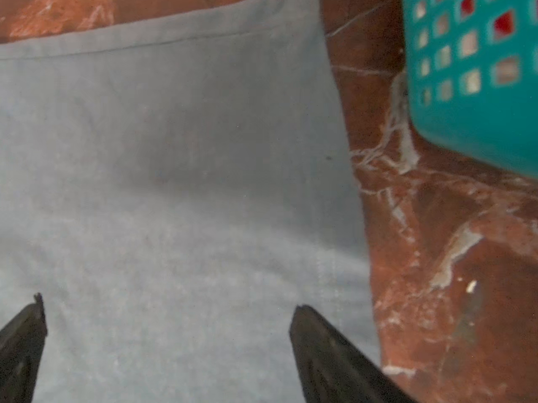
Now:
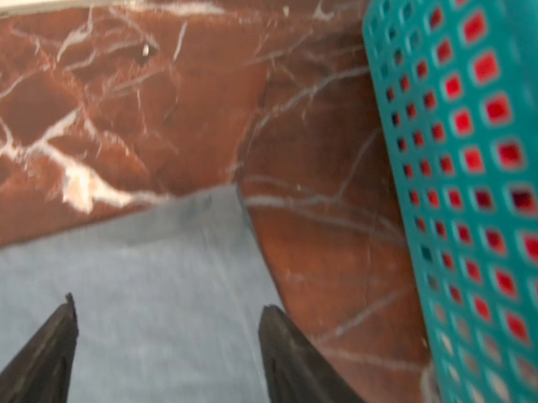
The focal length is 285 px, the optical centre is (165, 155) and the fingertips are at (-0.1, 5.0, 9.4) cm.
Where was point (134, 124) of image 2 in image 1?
out of view
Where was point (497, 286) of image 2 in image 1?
out of view
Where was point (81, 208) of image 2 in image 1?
out of view
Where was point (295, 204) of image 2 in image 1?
out of view
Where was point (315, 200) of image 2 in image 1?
out of view
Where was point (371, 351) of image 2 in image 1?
[345, 61]
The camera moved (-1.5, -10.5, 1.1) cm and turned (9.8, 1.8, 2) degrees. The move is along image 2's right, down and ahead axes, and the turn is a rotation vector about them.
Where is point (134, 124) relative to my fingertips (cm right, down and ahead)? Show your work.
Match in image 1: out of view, so can't triangulate
Depth ≈ 15.7 cm
Right of the camera = (x − centre x) × depth ÷ focal length = (134 − 165) × 15.7 ÷ 285 = -1.7 cm
Down from the camera = (y − centre y) × depth ÷ focal length = (124 − 155) × 15.7 ÷ 285 = -1.7 cm
From the fingertips = (right, down, depth) − fingertips = (-1.7, -1.7, 15.7) − (-0.1, 5.0, 9.4) = (-1.6, -6.7, 6.3) cm
Would the fingertips close on that exact spot? no
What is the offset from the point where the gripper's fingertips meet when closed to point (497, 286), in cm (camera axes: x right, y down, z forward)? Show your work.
Match in image 1: out of view, so can't triangulate
Depth ≈ 8.2 cm
Right of the camera ≈ 9.6 cm
Down from the camera ≈ 3.5 cm
From the fingertips = (right, down, depth) − fingertips = (9.6, 3.5, 8.2) − (-0.1, 5.0, 9.4) = (9.7, -1.5, -1.2) cm
Would the fingertips close on that exact spot? no
